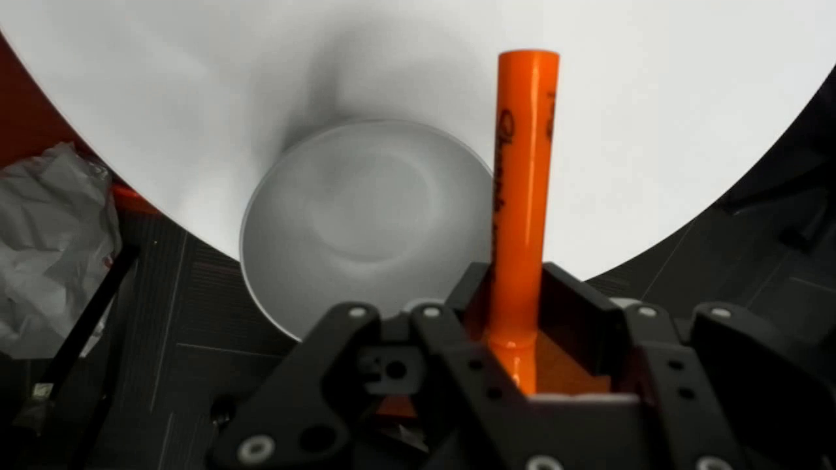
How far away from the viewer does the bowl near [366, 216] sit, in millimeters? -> 366mm
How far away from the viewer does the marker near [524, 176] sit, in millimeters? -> 143mm
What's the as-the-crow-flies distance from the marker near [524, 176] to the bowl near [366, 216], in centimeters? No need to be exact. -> 24cm
